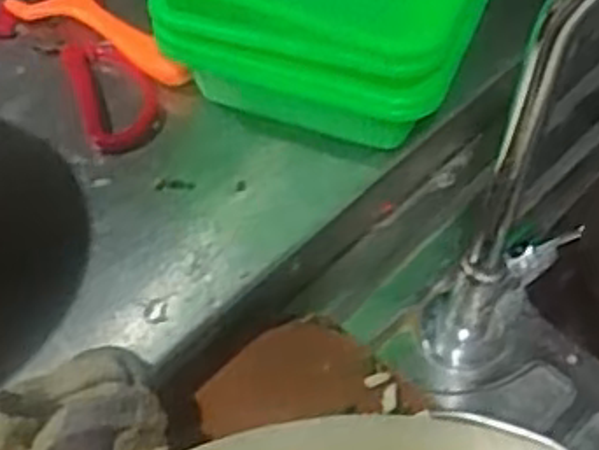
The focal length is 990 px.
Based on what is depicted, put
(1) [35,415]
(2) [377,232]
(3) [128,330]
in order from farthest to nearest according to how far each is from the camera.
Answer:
1. (2) [377,232]
2. (3) [128,330]
3. (1) [35,415]

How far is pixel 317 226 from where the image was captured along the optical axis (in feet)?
1.898

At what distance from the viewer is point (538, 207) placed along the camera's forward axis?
2.191ft

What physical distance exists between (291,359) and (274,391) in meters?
0.021

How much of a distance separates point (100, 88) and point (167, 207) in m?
0.126

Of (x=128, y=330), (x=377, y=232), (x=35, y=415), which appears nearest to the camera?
(x=35, y=415)

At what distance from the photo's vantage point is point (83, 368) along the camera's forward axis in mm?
503

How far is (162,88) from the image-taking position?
65.9 centimetres

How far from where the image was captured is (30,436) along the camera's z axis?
18.11 inches

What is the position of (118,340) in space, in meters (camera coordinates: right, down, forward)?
(-0.099, 0.063, 0.540)

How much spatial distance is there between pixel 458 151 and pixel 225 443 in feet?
0.928

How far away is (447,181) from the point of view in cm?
66.6

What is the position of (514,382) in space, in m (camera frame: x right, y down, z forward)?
(0.126, 0.093, 0.588)

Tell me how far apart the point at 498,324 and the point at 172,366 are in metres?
0.200

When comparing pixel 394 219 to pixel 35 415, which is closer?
pixel 35 415

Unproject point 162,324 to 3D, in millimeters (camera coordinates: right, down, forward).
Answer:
(-76, 55, 546)

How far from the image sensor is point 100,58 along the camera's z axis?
672 millimetres

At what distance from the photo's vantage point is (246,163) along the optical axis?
0.613m

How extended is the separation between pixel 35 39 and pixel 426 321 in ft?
1.110

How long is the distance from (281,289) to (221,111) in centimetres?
13.0

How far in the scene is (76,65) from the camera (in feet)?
2.248

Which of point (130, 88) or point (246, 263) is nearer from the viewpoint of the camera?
point (246, 263)

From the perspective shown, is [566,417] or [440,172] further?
[440,172]
